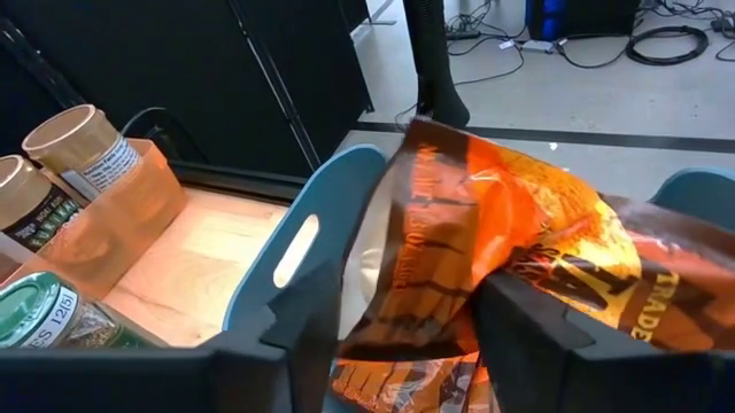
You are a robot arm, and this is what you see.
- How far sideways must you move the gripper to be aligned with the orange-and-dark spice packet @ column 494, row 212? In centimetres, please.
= right by 1.9
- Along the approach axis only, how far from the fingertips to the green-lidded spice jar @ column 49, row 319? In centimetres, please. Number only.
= 3.9
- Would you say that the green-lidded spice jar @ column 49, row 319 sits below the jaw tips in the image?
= yes
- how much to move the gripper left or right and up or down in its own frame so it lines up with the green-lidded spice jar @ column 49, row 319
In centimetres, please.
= left by 15.2, then down by 4.8
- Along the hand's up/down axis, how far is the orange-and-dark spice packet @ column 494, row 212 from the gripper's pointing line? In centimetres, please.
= up by 2.4
